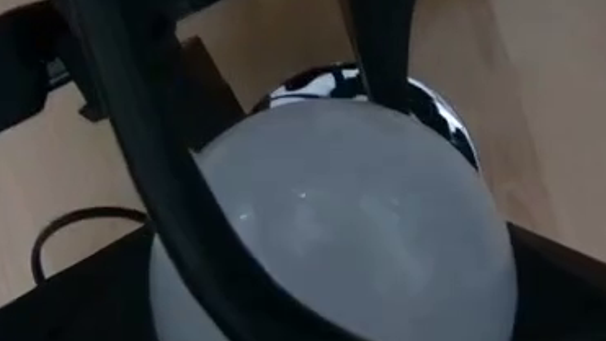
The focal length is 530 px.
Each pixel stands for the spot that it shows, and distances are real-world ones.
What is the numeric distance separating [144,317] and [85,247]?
0.20 meters

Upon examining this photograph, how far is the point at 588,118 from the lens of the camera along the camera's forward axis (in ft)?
0.74

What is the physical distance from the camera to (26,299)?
0.233 feet

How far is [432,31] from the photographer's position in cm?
23.4

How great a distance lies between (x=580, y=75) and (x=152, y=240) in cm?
20.3

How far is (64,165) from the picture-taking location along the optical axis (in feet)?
0.86

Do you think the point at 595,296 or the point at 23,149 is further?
the point at 23,149

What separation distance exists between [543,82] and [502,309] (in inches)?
6.77

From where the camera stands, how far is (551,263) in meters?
0.09

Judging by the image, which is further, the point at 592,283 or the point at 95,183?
the point at 95,183

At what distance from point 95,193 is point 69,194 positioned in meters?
0.01

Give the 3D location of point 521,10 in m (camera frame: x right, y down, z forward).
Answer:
(0.094, -0.069, 0.228)

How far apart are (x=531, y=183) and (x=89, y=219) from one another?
0.685 feet

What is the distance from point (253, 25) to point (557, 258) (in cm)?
18.5

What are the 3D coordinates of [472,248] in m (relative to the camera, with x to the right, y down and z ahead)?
(0.026, 0.012, 0.082)

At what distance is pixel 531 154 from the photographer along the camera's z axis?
23.1 centimetres

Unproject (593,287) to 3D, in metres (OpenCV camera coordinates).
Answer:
(0.041, 0.017, 0.077)

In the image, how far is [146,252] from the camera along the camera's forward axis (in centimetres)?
9.0

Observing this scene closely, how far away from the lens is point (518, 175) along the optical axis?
0.23 meters

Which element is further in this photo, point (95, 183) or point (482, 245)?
point (95, 183)

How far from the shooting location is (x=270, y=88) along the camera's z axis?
243mm
